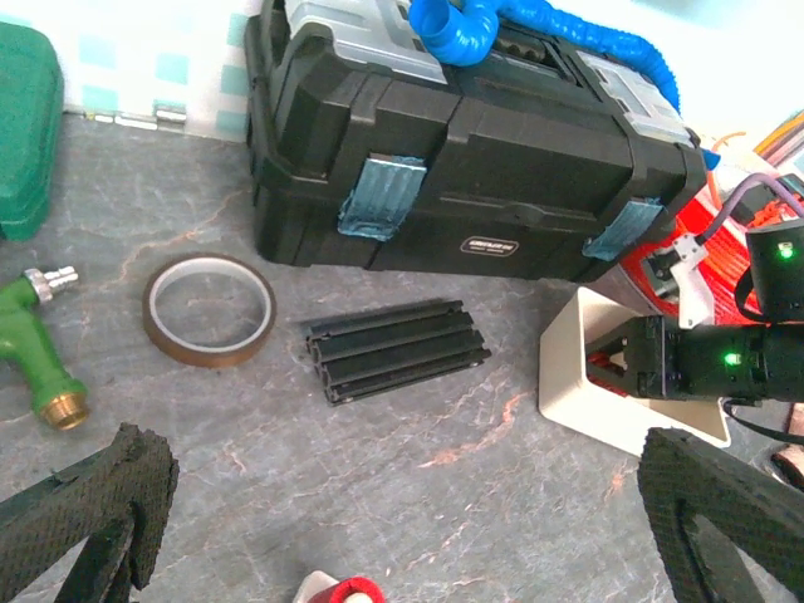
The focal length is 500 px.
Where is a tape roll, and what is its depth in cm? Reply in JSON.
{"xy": [210, 357], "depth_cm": 33.7}
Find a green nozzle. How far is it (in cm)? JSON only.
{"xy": [59, 395], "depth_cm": 27.4}
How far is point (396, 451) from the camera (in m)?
0.368
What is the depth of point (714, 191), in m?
0.564
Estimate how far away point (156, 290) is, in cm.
34.6
